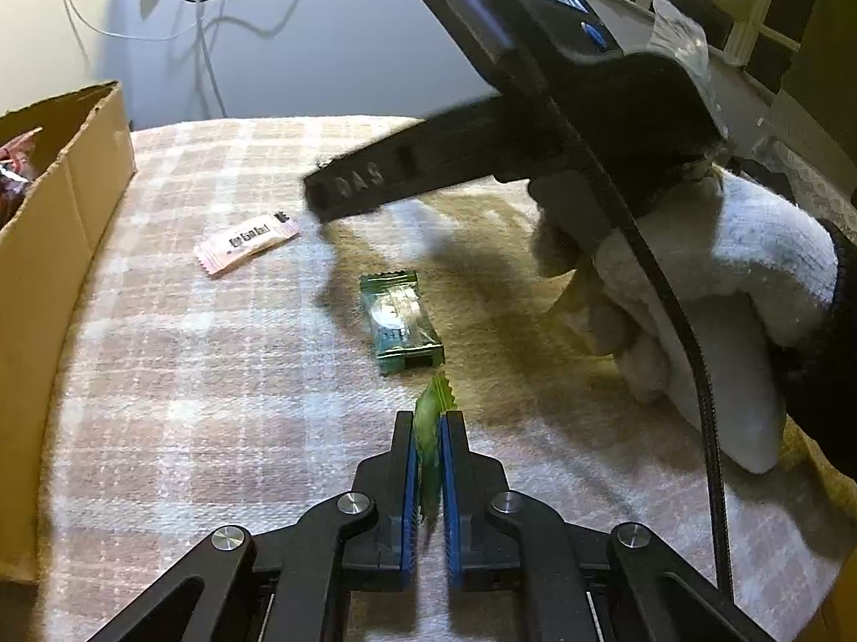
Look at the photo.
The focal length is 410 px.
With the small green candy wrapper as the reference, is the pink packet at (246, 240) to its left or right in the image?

Left.

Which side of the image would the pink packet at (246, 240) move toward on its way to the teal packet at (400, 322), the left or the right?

Right.

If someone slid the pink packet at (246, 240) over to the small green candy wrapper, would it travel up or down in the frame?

Down.

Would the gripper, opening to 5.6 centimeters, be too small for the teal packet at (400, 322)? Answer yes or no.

No.

